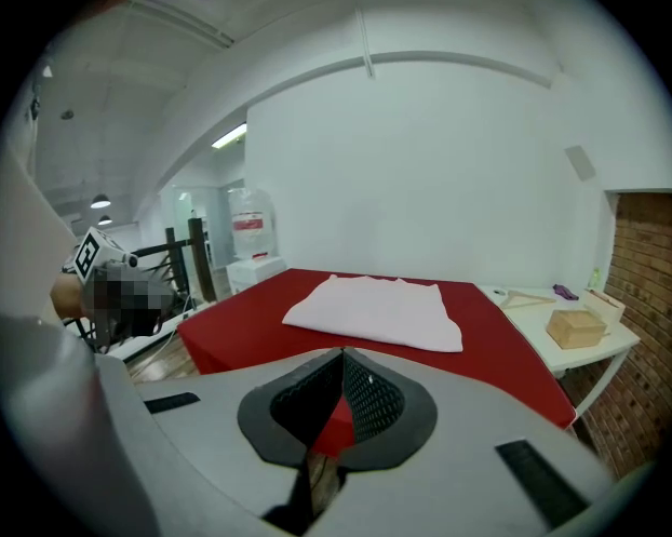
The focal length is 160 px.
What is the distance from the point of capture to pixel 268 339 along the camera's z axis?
433mm

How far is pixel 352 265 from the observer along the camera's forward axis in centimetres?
98.3

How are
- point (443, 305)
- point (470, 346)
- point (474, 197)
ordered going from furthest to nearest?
point (474, 197)
point (443, 305)
point (470, 346)

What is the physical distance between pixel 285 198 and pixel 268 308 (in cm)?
76.9

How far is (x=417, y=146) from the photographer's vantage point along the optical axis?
0.678 metres

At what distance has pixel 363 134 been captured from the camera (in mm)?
759

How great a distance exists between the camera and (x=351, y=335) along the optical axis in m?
0.434

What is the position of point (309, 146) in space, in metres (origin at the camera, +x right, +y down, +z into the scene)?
(-0.172, -0.769, 0.887)

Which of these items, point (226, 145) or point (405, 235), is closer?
point (405, 235)

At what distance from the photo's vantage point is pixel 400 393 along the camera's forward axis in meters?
0.056

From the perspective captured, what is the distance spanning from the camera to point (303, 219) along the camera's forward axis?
1.031m

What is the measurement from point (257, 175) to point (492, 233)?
1.568 meters

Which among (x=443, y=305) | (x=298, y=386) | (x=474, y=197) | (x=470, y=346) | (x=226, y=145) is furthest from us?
(x=226, y=145)

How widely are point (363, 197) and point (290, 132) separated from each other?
70.7 centimetres

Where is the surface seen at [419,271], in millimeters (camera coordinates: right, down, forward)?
(463, 18, 843)

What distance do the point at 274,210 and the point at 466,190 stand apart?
1182mm

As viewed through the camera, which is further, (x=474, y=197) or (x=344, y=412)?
(x=474, y=197)

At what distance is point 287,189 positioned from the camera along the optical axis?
3.340ft

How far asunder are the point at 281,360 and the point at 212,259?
15.330ft

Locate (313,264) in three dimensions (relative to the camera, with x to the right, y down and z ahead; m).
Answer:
(-0.147, -0.029, 1.083)

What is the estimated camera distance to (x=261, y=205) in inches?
37.40

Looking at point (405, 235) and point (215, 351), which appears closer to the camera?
point (215, 351)

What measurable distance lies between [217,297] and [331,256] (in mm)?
2139
